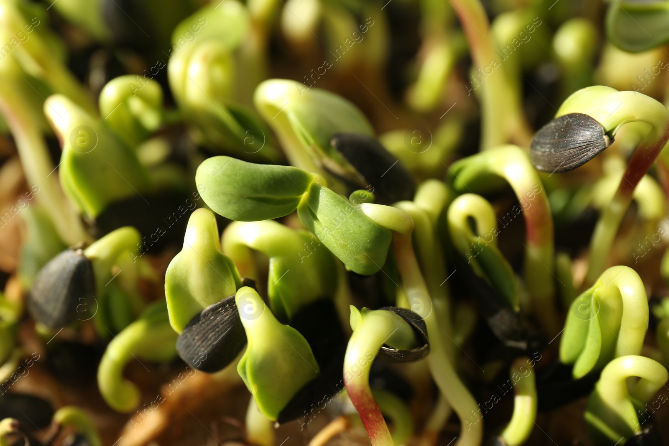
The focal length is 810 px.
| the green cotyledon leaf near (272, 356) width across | 0.008 meters |
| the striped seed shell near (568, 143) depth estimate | 0.088 meters |
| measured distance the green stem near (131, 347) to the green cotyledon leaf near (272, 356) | 0.022 meters |
